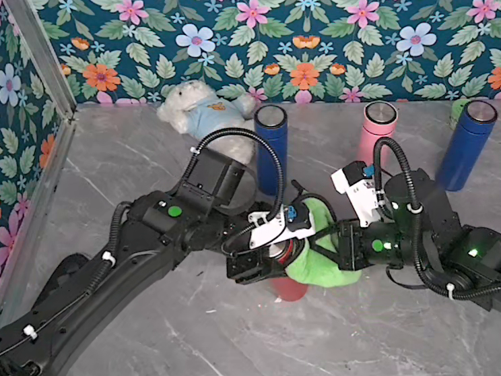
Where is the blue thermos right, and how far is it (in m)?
(466, 144), 0.965 m
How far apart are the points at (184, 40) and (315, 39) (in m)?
0.297
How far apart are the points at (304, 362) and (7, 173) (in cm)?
71.0
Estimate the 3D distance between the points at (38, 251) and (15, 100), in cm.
32.7
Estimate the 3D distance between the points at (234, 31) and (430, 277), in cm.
72.5
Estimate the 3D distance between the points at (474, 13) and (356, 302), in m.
0.662
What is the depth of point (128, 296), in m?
0.508
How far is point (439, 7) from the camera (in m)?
1.062
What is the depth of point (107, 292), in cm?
48.1
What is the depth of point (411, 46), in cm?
113.8
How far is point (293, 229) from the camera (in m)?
0.661
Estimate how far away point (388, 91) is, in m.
1.240
